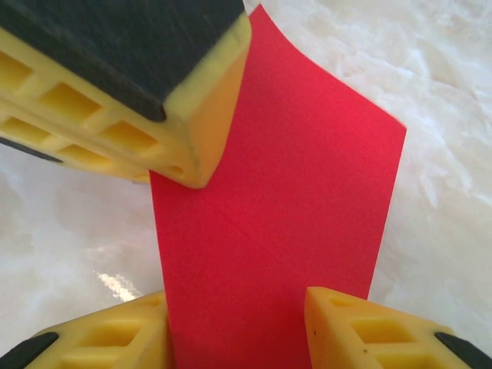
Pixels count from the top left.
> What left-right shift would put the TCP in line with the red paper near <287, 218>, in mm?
15 mm to the right
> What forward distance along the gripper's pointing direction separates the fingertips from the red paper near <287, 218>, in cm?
3.0 cm
